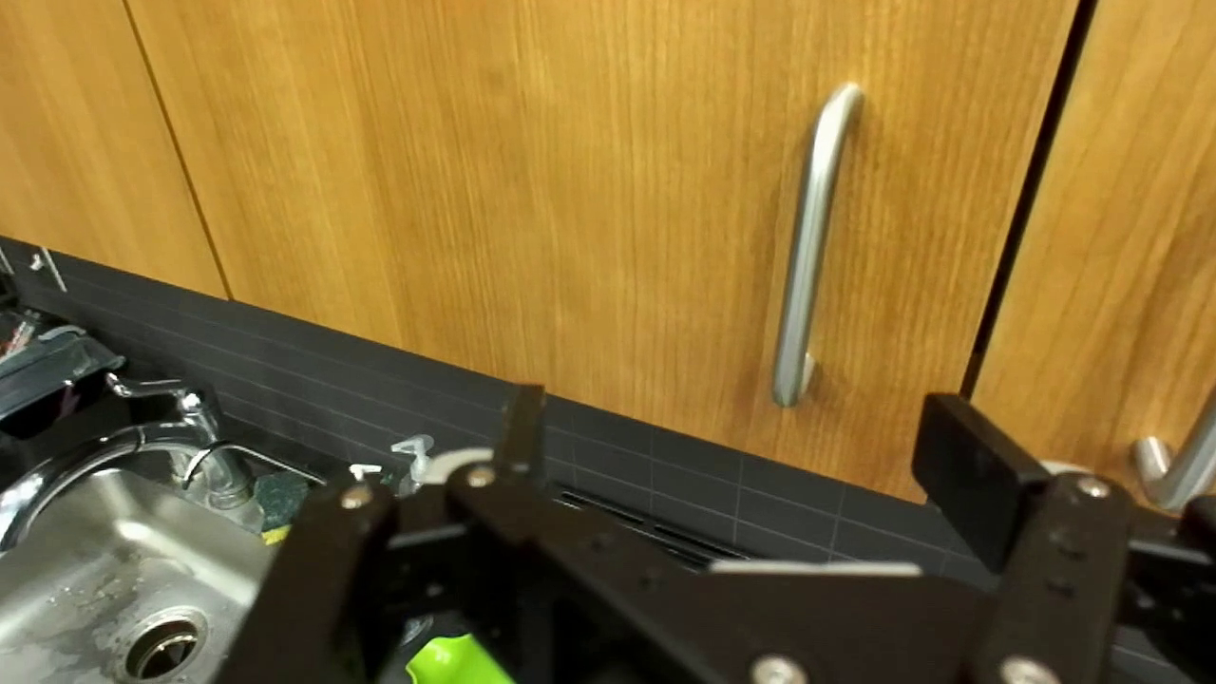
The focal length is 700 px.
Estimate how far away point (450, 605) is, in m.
0.115
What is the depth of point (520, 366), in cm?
32.0
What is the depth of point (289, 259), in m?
0.363
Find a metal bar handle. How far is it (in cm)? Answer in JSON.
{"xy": [807, 248], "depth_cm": 19.1}
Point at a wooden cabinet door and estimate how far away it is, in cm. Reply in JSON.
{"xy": [570, 191], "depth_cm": 25.7}
